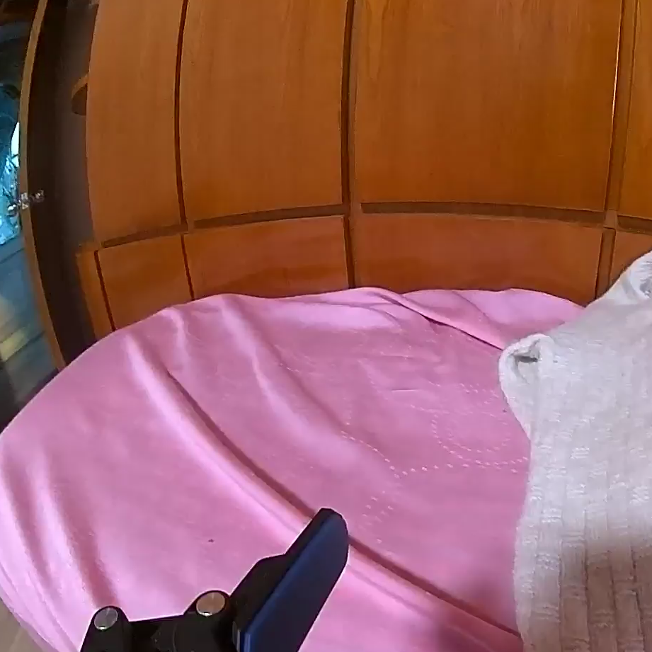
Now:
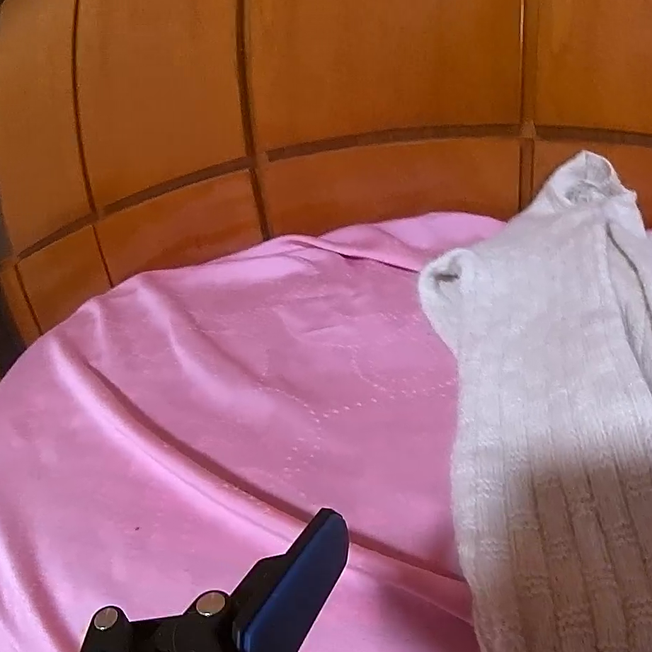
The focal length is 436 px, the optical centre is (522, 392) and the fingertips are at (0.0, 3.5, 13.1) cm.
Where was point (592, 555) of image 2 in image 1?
[628, 627]
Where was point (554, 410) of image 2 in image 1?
[612, 501]
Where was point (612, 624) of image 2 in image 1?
out of view
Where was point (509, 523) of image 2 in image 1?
[562, 592]
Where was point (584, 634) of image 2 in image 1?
out of view
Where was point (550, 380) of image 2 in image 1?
[612, 472]
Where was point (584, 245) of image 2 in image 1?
out of view
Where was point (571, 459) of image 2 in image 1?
[622, 545]
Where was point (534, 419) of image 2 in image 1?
[593, 506]
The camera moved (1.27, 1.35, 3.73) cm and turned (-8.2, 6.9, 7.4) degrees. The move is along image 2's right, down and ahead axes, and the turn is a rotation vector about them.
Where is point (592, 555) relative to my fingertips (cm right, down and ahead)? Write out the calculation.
Same point in image 1: (628, 627)
Lens distortion: too large to triangulate
Depth by eye ≈ 18.0 cm
Right of the camera ≈ 3.1 cm
Down from the camera ≈ 7.1 cm
Offset = (right, down, depth) - fingertips = (3.1, 7.1, 18.0) - (0.0, 3.5, 13.1) = (3.1, 3.6, 4.9) cm
Is that point where the fingertips would close? no
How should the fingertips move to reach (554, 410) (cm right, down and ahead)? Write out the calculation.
Same point in image 1: (612, 501)
Lens distortion: too large to triangulate
Depth by eye ≈ 23.1 cm
Right of the camera = (x - centre x) * depth / focal length = (554 - 522) * 23.1 / 436 = 1.7 cm
Down from the camera = (y - centre y) * depth / focal length = (410 - 392) * 23.1 / 436 = 1.0 cm
Offset = (right, down, depth) - fingertips = (1.7, 1.0, 23.1) - (0.0, 3.5, 13.1) = (1.7, -2.5, 10.0) cm
Is that point where the fingertips would close? no
